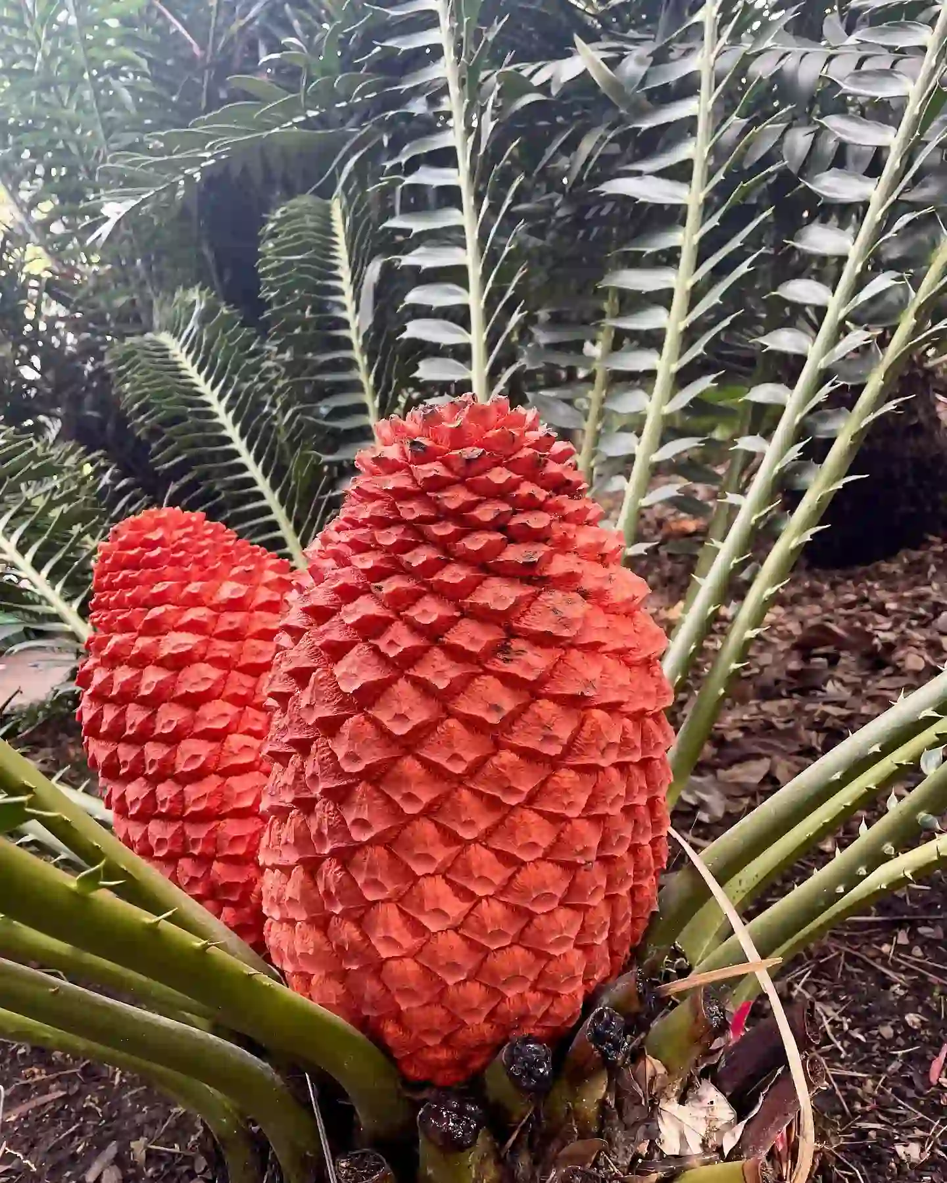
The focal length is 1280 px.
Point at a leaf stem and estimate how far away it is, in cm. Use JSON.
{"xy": [353, 310], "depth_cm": 109.3}
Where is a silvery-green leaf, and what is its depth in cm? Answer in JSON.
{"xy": [648, 189], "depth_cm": 95.4}
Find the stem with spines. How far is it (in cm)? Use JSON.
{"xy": [599, 390], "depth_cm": 102.7}
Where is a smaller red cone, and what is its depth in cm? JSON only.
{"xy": [183, 700], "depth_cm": 74.8}
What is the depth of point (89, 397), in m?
1.34
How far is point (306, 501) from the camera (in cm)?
108.0
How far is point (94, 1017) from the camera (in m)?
0.60
